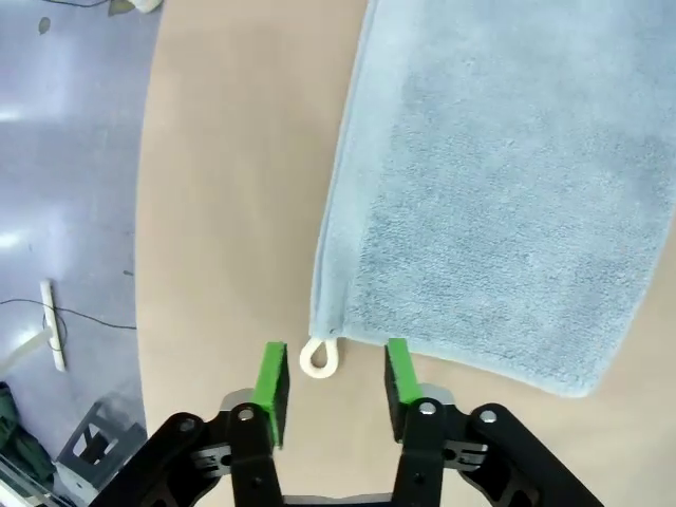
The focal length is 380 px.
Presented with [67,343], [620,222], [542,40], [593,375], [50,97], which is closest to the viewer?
[542,40]

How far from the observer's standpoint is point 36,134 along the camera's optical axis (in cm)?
117.0

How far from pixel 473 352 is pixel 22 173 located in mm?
1834

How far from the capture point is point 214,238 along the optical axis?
0.647 feet

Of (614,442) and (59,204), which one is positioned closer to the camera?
(614,442)

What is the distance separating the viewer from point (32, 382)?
5.575 ft

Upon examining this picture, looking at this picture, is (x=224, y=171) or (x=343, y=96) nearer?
(x=343, y=96)

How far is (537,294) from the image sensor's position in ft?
0.587

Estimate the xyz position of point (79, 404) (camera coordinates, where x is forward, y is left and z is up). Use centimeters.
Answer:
(164.0, 138.6, -77.2)

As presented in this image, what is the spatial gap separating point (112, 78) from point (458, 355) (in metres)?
1.378

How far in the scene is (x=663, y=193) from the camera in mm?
149

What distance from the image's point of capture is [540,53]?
0.141 metres

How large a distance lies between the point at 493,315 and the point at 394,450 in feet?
0.367

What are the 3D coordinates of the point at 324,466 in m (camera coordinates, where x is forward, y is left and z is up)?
(0.241, 0.008, -0.143)

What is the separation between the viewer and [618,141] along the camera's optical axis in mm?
147

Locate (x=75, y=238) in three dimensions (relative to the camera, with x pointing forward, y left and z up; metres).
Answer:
(1.288, 1.046, 0.091)

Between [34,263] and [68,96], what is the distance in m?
0.793

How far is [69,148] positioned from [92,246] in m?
0.397

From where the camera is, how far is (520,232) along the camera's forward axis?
6.72 inches

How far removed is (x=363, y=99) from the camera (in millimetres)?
163

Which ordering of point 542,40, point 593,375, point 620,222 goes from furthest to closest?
point 593,375, point 620,222, point 542,40

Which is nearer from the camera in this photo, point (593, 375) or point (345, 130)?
point (345, 130)

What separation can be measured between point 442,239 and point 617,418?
0.186 metres
